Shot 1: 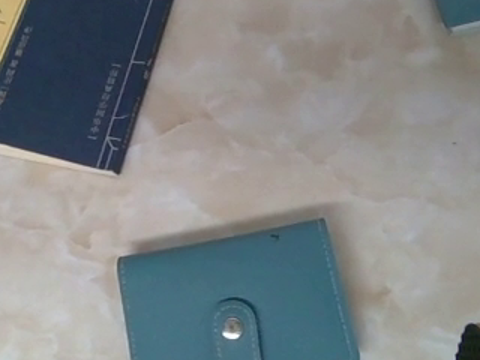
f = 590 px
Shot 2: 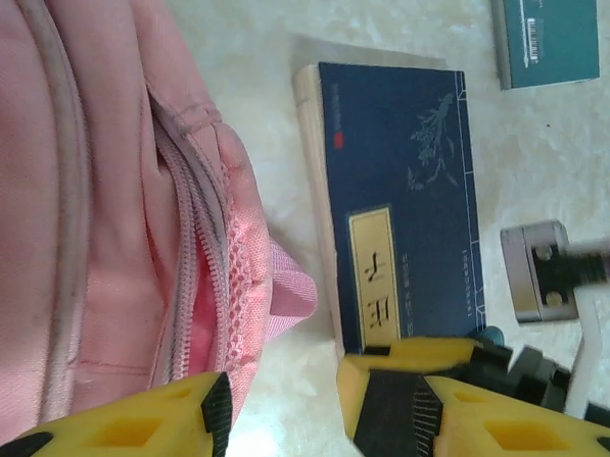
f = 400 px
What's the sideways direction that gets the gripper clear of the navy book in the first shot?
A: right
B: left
A
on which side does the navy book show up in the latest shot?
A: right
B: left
A
